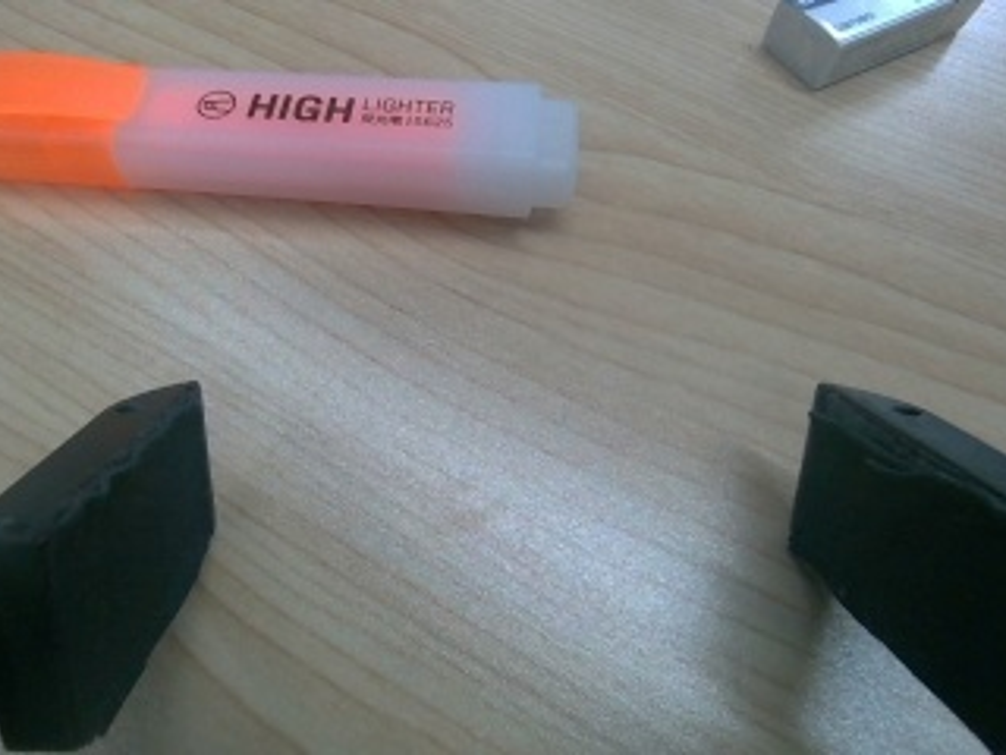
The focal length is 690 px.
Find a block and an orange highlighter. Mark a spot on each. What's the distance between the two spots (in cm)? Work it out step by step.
Block: pixel (859, 36), depth ≈ 13.5 cm
Orange highlighter: pixel (253, 130), depth ≈ 11.9 cm
Gap in the image plane ≈ 11.9 cm
Depth gap = 13.5 − 11.9 = 1.6 cm
Straight-line distance = √(gap in the image plane² + depth gap²) = √(11.9² + 1.6²) = 12.0 cm
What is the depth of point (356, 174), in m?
0.119
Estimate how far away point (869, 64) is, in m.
0.144
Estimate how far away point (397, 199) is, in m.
0.122
